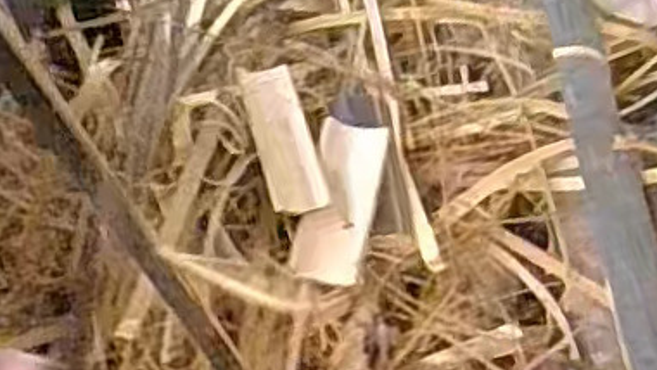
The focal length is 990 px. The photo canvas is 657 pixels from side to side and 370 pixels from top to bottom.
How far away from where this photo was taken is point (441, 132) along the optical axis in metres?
0.891

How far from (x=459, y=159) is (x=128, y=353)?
333mm

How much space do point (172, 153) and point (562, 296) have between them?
1.140 ft

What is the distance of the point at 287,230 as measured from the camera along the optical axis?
2.597 ft

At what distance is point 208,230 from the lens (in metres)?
0.783

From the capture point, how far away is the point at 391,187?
815 millimetres

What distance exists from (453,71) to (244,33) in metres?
0.199

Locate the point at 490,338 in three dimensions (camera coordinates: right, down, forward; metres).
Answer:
(0.133, 0.126, 0.829)

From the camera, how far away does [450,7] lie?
940mm

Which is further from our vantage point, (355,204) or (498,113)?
(498,113)

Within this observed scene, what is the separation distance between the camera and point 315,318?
2.594 ft

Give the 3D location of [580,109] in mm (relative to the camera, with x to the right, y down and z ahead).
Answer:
(220, -66, 875)

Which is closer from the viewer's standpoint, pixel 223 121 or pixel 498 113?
pixel 223 121

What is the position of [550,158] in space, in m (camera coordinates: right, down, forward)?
(0.193, -0.024, 0.873)

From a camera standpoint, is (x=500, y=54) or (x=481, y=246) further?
(x=500, y=54)

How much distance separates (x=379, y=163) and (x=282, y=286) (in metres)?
0.128

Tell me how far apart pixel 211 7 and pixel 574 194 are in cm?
36.7

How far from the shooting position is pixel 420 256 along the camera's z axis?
817mm

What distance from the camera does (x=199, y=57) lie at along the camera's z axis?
2.895 ft

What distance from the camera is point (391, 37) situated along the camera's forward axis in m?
0.925

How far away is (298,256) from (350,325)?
7.2 cm
